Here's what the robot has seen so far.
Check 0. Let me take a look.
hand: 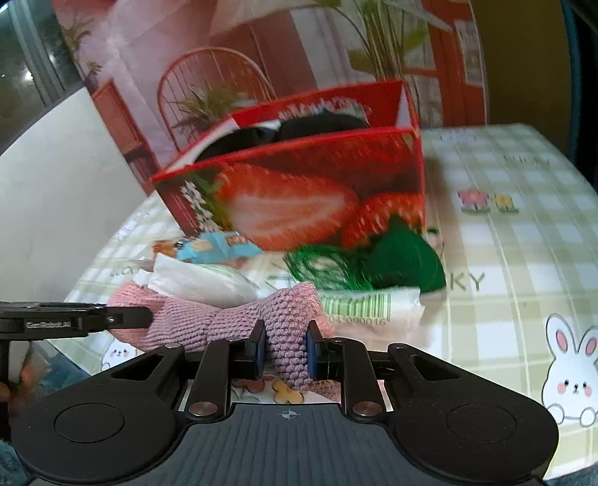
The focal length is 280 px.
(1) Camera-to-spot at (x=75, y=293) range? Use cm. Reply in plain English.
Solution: Approximately 47.1 centimeters.
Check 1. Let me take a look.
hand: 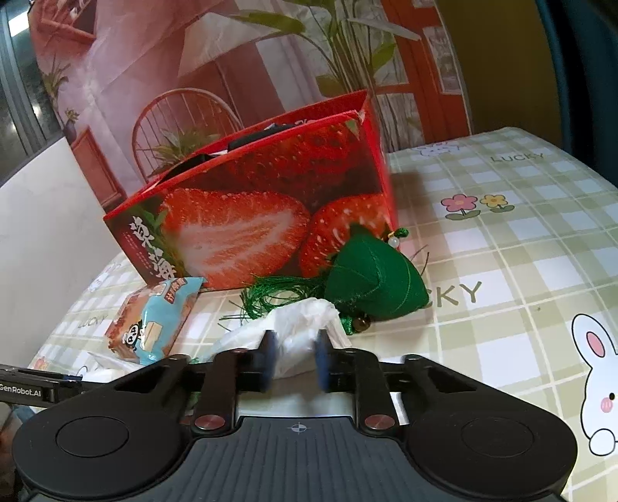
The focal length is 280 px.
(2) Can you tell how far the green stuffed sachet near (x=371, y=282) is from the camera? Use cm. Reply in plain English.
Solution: The depth is 16.3 centimeters.
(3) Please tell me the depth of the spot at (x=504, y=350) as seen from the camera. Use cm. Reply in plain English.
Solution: 13.5 centimeters.
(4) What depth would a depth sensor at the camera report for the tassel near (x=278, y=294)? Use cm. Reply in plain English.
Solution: 26.8 centimeters, roughly.
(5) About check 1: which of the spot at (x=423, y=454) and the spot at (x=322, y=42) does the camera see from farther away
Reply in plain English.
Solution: I'd go with the spot at (x=322, y=42).
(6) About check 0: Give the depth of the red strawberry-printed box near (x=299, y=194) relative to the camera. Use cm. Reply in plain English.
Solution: Approximately 26.7 centimeters.
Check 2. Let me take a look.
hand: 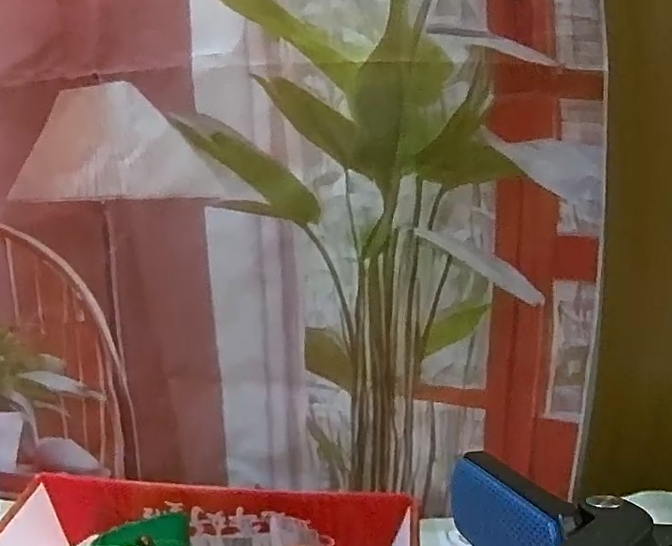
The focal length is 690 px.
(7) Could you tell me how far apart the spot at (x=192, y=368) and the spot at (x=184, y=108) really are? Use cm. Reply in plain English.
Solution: 28.1 centimeters or so.
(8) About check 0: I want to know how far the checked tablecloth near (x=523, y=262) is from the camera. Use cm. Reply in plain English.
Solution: Looks like 20.2 centimeters.
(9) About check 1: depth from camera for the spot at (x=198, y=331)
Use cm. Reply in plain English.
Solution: It's roughly 26.9 centimeters from the lens.
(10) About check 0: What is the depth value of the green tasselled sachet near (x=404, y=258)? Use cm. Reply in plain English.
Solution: Depth: 20.6 centimeters.
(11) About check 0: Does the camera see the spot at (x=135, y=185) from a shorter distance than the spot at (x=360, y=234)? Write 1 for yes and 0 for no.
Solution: 0
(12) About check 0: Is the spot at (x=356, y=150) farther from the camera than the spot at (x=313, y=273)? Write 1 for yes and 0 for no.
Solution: 0
